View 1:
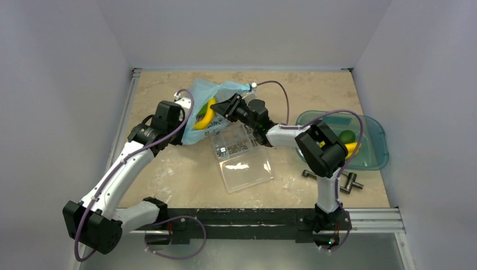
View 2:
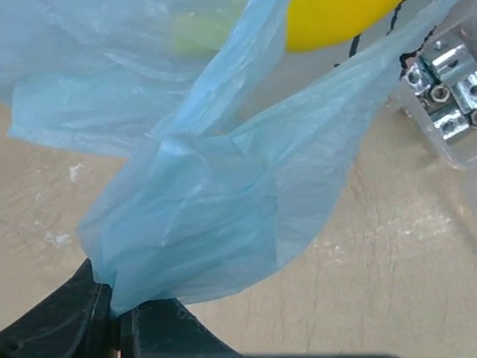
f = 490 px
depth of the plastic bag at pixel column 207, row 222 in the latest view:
10.8 centimetres
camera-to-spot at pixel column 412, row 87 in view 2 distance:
29.1 centimetres
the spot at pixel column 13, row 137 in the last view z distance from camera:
30.3 centimetres
